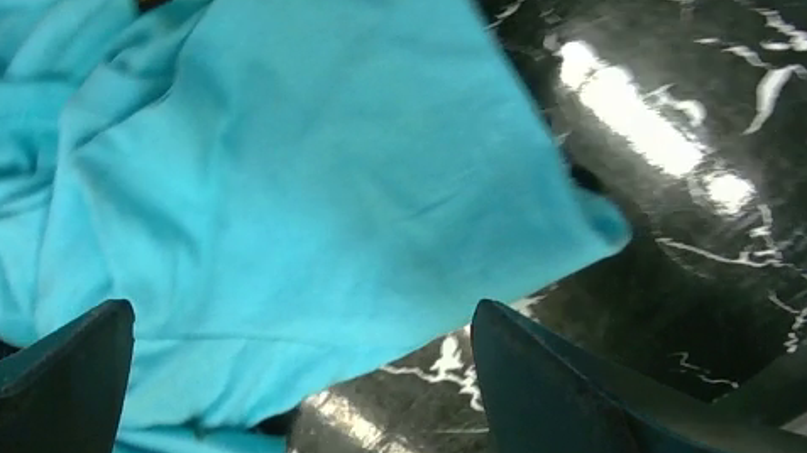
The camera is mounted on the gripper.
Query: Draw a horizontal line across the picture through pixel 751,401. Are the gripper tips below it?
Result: No.
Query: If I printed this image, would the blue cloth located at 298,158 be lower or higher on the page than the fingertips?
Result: Higher.
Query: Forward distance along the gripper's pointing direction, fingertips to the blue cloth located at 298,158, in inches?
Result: 3.8 inches.
